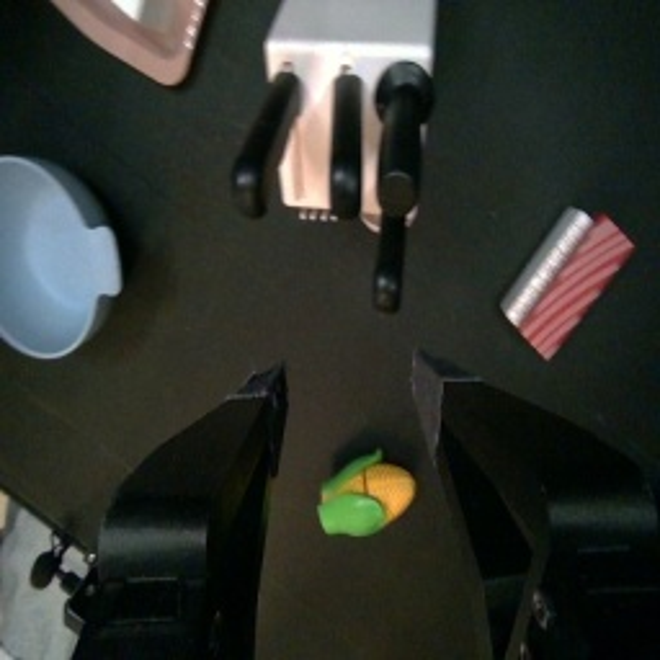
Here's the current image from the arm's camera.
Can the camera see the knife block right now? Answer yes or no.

Yes

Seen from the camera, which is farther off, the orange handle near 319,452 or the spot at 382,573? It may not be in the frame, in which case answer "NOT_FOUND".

NOT_FOUND

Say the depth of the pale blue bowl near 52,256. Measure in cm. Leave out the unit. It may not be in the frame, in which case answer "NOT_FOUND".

35.2

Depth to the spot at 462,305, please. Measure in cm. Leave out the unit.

31.8

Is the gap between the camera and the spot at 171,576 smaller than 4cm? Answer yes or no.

No

